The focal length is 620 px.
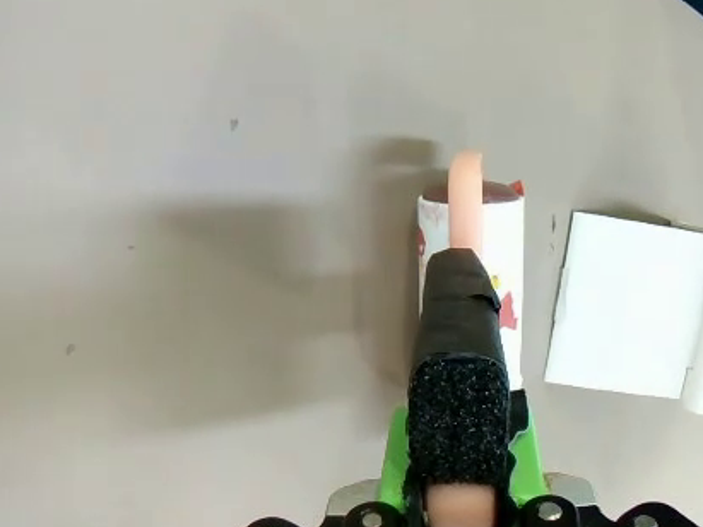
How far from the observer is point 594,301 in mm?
334

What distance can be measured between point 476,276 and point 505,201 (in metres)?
0.07

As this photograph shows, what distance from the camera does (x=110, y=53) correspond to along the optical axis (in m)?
0.18

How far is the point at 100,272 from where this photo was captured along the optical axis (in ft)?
0.65

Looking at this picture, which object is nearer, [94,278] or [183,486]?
[94,278]

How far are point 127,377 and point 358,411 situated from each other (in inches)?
4.23

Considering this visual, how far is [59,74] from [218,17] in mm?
59

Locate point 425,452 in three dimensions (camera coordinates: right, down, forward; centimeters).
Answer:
(1.4, 3.6, 11.5)

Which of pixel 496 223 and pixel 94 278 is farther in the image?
pixel 496 223

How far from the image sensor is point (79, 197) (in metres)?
0.19

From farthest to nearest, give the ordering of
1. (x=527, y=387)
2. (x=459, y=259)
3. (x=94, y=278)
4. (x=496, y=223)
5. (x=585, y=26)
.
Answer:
(x=527, y=387) > (x=585, y=26) > (x=496, y=223) > (x=94, y=278) > (x=459, y=259)

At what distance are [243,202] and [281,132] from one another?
29 millimetres

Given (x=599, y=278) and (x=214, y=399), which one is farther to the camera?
(x=599, y=278)

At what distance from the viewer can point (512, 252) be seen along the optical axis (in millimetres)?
230

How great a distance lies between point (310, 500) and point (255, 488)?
0.03 meters

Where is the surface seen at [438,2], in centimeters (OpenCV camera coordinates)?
(3.7, -11.3, 25.2)

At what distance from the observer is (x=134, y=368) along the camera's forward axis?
211 millimetres

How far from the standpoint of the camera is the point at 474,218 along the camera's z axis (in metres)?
0.19

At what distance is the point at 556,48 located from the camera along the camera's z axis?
0.30 m

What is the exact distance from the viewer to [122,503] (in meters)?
0.22

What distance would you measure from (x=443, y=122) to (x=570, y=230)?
114 millimetres

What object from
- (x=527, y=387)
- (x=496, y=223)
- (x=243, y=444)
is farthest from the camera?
(x=527, y=387)

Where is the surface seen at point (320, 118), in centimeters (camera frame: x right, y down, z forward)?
(-1.2, -5.5, 23.3)
